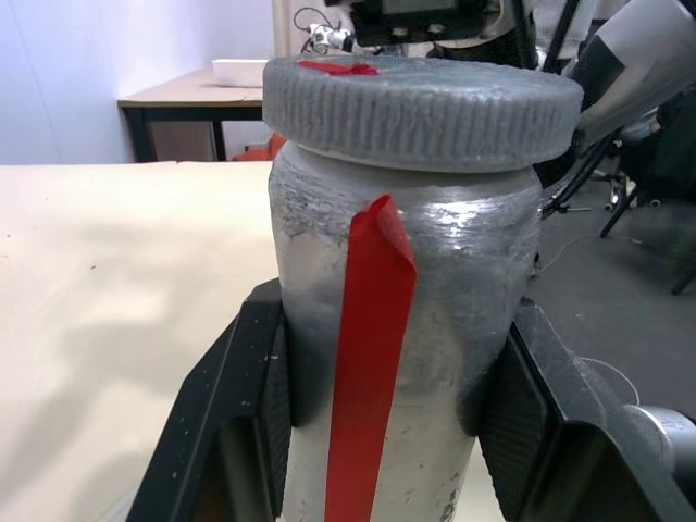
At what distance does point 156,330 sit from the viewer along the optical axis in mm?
337

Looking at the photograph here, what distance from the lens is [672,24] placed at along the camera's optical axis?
256mm

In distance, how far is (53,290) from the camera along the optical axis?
38.5 cm

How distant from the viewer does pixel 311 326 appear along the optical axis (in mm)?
69

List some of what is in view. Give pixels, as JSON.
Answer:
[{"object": "jar", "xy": [408, 272]}]

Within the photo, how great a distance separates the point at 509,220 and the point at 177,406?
0.181 feet

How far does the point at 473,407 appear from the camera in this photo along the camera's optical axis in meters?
0.07

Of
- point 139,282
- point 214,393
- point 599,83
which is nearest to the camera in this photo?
point 214,393

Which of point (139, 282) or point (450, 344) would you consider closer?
point (450, 344)

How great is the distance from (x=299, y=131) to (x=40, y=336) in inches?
14.40

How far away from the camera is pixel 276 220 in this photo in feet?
0.23

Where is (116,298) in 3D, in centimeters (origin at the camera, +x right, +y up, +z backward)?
(-20.4, -3.4, -37.3)

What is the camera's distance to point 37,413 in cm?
26.7

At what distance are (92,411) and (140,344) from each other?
6.3cm

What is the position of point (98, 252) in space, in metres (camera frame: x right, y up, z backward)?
(-0.263, 0.008, -0.443)

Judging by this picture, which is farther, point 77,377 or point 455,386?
point 77,377

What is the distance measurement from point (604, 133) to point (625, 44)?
2.28 inches

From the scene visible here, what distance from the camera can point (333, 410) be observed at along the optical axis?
0.229 feet
